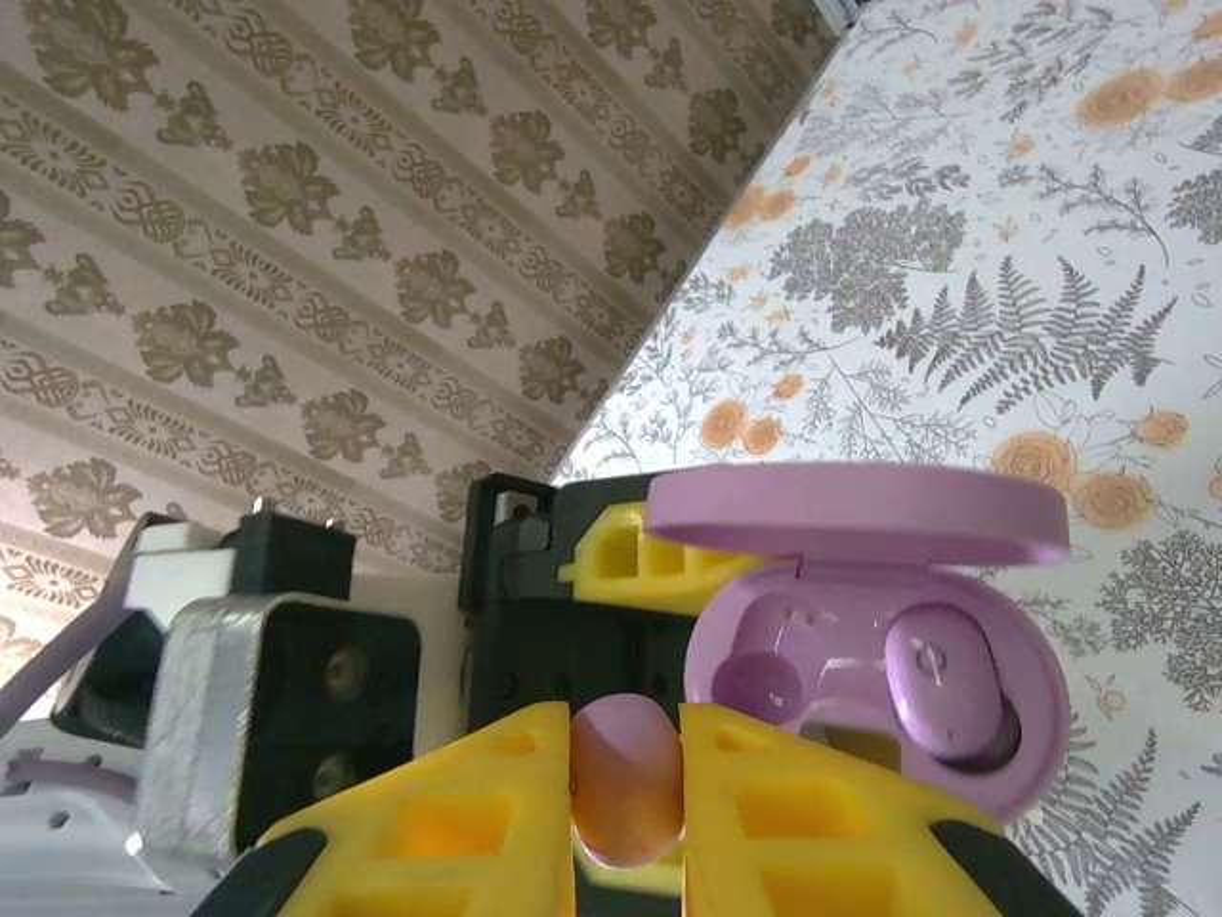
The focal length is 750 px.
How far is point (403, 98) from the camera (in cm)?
57.5
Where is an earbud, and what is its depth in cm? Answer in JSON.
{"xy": [951, 711], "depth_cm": 10.7}
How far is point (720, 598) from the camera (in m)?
0.13
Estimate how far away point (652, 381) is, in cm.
62.8
